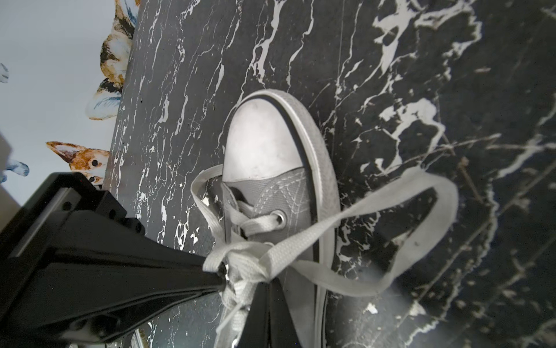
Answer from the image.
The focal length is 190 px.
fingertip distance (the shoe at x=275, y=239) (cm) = 2.2
